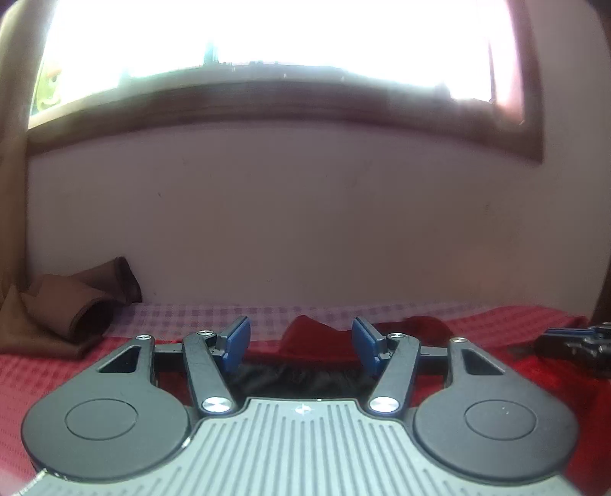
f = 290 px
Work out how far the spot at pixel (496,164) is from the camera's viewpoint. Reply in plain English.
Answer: The spot at pixel (496,164) sits about 41cm away.
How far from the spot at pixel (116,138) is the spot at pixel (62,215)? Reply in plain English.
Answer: roughly 19cm
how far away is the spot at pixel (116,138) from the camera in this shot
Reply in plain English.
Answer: Maybe 36cm.
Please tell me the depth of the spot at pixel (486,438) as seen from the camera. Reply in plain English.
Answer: I'd estimate 4cm.
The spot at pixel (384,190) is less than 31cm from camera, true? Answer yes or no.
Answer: No.
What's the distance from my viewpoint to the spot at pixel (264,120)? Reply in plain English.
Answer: About 38cm.
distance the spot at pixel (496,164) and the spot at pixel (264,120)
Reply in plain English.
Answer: Around 41cm, point to point.
